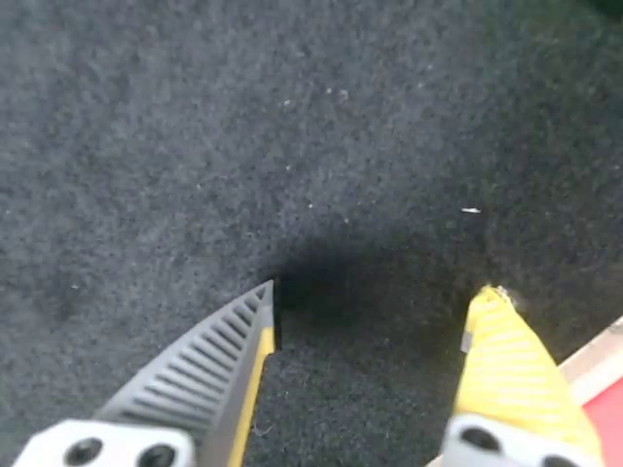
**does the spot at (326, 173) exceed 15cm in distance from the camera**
no

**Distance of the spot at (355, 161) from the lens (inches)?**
4.2in

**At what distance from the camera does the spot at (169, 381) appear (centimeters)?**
8.7cm

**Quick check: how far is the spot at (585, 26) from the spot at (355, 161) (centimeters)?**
5.7cm

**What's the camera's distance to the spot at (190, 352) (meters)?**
0.095m

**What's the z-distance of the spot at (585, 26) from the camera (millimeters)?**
96mm

